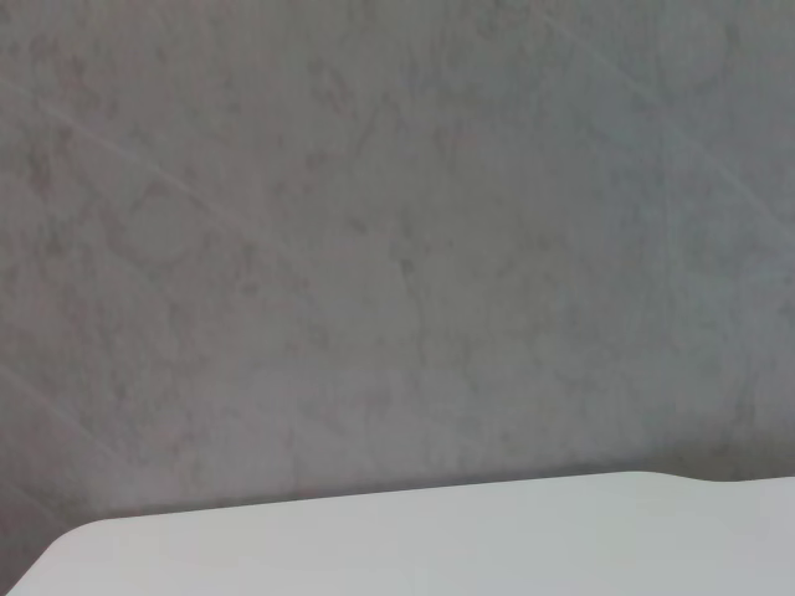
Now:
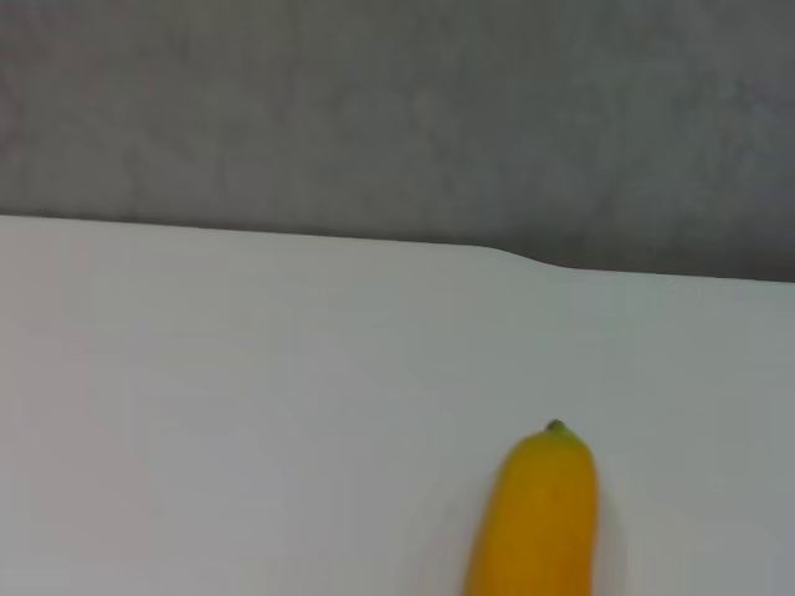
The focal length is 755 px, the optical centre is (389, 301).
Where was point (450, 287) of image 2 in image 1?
[613, 518]
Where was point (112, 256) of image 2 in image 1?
[287, 537]
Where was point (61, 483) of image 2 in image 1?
out of view
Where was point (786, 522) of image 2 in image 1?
out of view
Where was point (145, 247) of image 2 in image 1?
[314, 522]
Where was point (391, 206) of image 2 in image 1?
[533, 442]
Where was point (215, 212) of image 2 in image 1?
[369, 475]
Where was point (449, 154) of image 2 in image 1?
[579, 386]
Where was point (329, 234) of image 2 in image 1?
[478, 477]
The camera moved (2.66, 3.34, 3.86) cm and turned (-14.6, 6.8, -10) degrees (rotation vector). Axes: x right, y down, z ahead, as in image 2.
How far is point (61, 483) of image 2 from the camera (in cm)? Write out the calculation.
Match in image 1: out of view, so can't triangulate
Estimated depth ≈ 28.6 cm
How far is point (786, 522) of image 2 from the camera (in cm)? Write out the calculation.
Match in image 1: out of view, so can't triangulate
Estimated depth ≈ 29.0 cm
